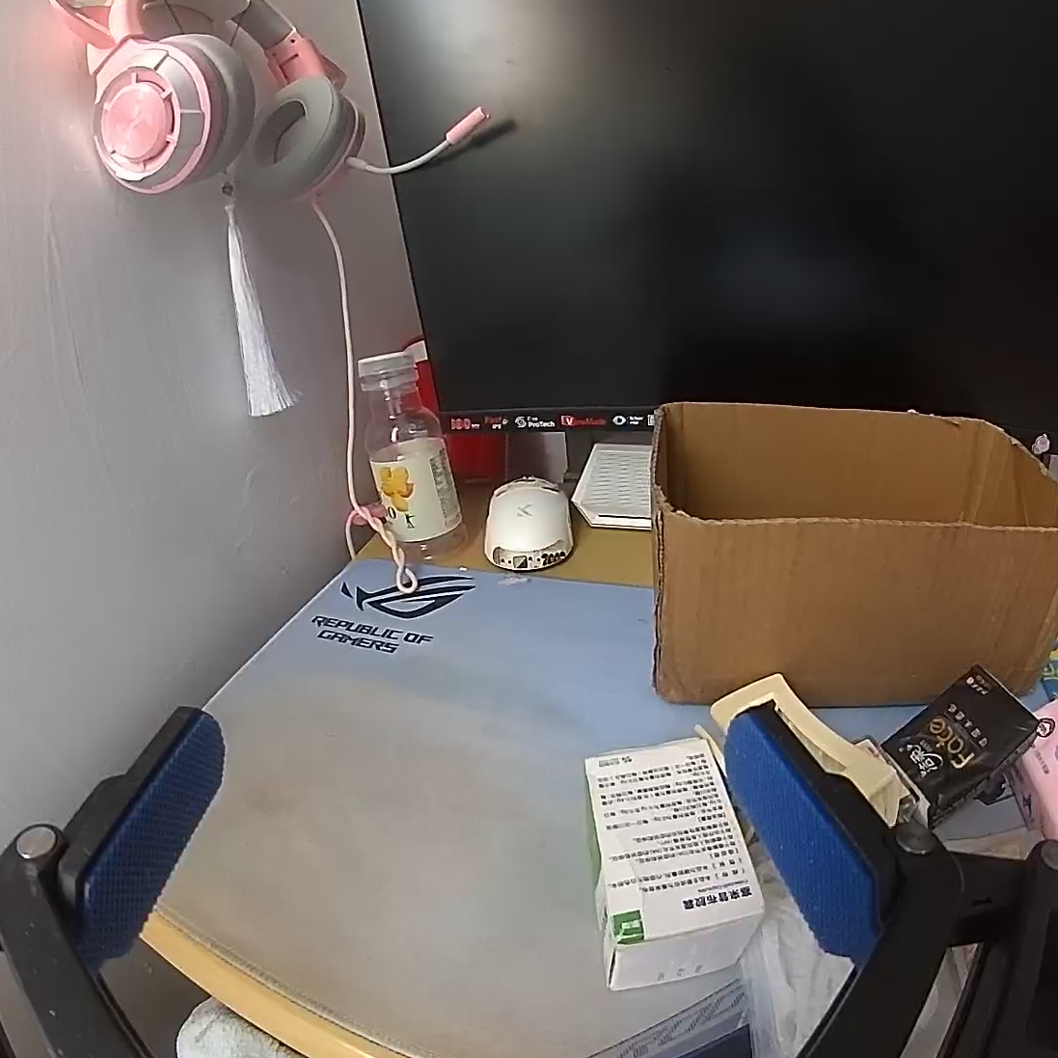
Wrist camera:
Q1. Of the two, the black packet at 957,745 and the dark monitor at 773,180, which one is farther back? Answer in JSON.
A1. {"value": "dark monitor"}

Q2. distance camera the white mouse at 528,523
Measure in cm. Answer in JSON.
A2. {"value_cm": 41.2}

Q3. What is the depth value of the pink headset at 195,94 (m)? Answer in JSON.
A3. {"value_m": 0.209}

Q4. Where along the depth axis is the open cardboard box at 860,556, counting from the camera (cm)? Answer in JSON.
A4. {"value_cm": 20.0}

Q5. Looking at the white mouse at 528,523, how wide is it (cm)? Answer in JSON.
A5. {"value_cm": 6.1}

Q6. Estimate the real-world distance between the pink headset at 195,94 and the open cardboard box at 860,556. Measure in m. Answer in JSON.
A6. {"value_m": 0.371}

